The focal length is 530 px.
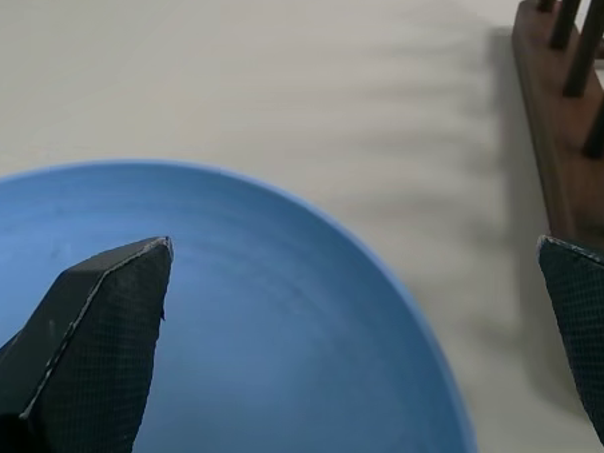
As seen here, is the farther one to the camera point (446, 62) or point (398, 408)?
point (446, 62)

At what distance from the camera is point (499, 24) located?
11.21 inches

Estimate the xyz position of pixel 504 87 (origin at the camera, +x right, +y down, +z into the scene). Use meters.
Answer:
(0.095, -0.066, 0.245)

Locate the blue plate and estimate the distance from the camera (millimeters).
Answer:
(278, 354), 146 millimeters

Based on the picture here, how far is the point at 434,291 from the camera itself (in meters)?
0.166

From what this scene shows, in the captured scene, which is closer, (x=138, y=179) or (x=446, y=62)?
(x=138, y=179)

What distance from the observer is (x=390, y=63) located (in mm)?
263

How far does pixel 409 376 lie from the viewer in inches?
5.14

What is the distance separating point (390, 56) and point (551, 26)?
7.6 cm

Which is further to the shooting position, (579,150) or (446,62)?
(446,62)

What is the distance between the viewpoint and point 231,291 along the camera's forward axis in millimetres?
162

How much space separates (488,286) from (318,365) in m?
0.062

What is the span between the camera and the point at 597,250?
9.0 cm

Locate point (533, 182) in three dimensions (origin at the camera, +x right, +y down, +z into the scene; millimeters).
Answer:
(88, -17, 199)

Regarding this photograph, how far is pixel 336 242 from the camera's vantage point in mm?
158

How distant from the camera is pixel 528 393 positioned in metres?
0.139

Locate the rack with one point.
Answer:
[555, 114]

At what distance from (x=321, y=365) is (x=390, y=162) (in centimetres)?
9.8
